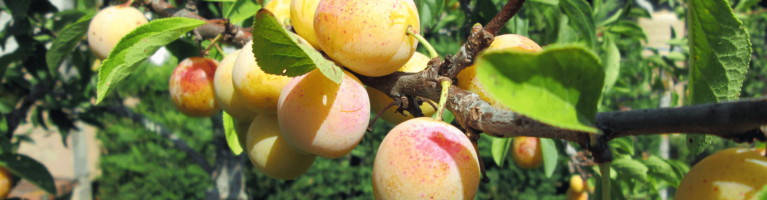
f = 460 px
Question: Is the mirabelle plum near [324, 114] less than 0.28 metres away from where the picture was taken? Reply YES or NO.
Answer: YES

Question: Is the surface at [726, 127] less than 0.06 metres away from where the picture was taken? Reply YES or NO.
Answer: NO

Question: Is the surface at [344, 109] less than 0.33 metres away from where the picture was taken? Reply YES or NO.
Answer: YES

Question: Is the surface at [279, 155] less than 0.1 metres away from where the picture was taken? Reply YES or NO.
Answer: NO

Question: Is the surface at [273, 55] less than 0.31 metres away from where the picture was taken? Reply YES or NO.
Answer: YES

